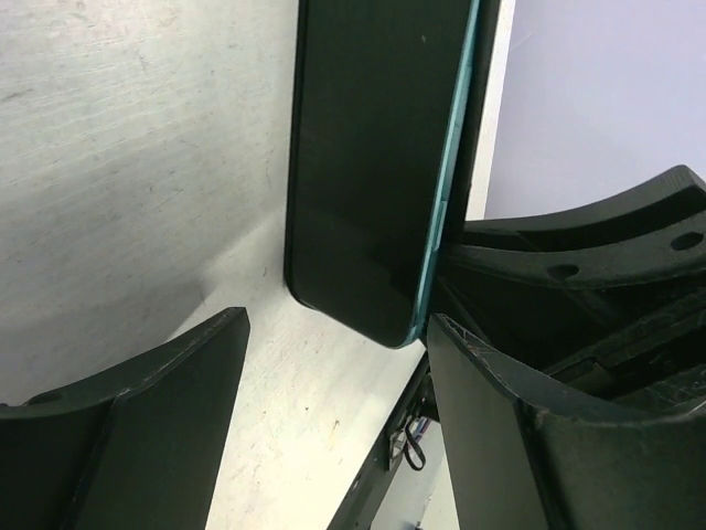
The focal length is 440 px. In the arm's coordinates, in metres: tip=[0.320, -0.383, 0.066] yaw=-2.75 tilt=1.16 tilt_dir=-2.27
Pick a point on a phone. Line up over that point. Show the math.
Phone: pixel (383, 66)
Going straight down, the gripper lands at: (228, 289)
Offset right in the picture ≈ 0.038 m
Offset up in the picture ≈ 0.079 m
Picture right, in the arm's axes = (cos(yaw), sin(yaw)) = (cos(-2.75), sin(-2.75)) = (-0.924, -0.382)
Picture up, in the arm's axes = (-sin(yaw), cos(yaw)) = (0.382, -0.924)
Move = offset right * picture right + offset up * picture up = 0.038 * (-0.924, -0.382) + 0.079 * (0.382, -0.924) = (-0.005, -0.088) m
New position = tip + move = (0.320, -0.383) + (-0.005, -0.088) = (0.315, -0.471) m
Distance to move = sqrt((-0.005)^2 + (-0.088)^2) = 0.088 m
Lined up already (within 0.02 m)? 0.088 >= 0.02, so no
